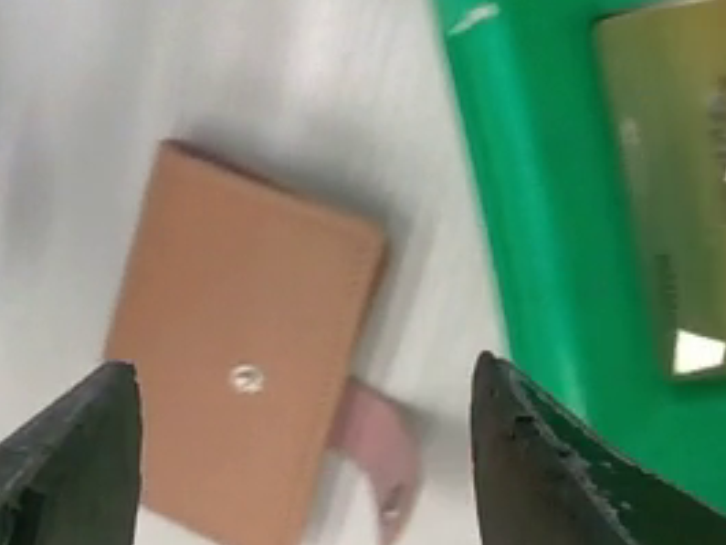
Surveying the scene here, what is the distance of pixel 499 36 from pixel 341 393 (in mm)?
112

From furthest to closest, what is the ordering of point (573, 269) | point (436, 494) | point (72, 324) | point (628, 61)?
point (72, 324), point (436, 494), point (628, 61), point (573, 269)

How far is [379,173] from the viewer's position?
286mm

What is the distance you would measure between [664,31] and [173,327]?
0.497 ft

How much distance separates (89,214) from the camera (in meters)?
0.34

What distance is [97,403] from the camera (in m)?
0.12

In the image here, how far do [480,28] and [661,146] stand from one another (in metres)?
0.06

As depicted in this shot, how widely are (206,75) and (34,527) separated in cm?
23.1

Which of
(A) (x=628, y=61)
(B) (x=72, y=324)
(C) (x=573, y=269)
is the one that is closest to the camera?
(C) (x=573, y=269)

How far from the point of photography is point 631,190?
251 millimetres

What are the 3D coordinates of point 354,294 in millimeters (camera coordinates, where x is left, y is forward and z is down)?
(2, 277, 5)

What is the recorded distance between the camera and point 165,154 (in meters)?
0.29

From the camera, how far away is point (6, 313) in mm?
358

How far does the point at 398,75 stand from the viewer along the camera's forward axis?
27.9 centimetres

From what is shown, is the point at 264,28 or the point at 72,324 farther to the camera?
the point at 72,324

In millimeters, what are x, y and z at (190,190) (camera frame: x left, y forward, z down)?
(47, 292, -23)

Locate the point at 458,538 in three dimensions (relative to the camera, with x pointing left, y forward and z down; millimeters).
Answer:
(-25, 290, 71)

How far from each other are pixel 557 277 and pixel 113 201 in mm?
160

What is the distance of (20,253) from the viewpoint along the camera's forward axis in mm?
351

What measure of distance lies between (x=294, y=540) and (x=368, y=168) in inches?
4.10

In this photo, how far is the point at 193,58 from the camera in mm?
308

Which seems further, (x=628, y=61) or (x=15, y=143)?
(x=15, y=143)
